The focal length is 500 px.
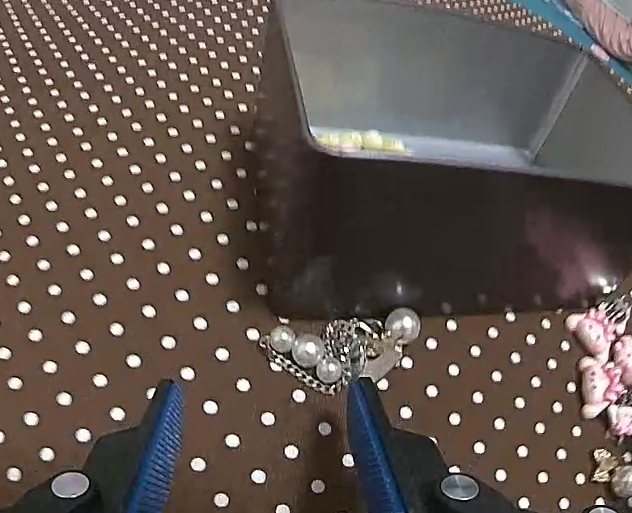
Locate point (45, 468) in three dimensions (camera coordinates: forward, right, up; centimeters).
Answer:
(11.3, -7.3, -5.8)

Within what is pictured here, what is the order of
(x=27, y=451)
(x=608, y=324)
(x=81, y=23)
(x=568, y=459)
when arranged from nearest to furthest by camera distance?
(x=27, y=451), (x=568, y=459), (x=608, y=324), (x=81, y=23)

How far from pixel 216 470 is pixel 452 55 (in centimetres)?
17.8

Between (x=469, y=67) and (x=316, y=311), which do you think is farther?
(x=469, y=67)

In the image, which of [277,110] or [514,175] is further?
[277,110]

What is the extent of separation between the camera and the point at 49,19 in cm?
25.3

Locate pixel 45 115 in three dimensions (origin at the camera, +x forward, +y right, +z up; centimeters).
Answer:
(19.8, -12.2, 6.6)

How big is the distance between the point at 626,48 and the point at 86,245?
152.4 cm

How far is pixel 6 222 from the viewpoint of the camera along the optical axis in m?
0.159

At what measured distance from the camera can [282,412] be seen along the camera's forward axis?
140mm

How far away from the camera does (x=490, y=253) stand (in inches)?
5.68

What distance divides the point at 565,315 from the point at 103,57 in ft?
0.828

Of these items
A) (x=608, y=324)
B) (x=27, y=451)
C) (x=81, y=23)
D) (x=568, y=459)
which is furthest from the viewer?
(x=81, y=23)

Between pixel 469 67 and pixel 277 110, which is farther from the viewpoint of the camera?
pixel 469 67

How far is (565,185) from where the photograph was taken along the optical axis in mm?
123

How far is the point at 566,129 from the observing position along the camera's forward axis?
212mm

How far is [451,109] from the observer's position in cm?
21.7

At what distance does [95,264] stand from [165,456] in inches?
3.40

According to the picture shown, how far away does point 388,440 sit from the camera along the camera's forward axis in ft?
0.307

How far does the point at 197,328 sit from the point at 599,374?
0.144m

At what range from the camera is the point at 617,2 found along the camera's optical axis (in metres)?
1.191

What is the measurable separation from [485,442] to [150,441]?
10.6 cm

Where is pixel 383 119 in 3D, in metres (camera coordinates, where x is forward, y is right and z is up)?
(0.217, 0.031, 0.061)
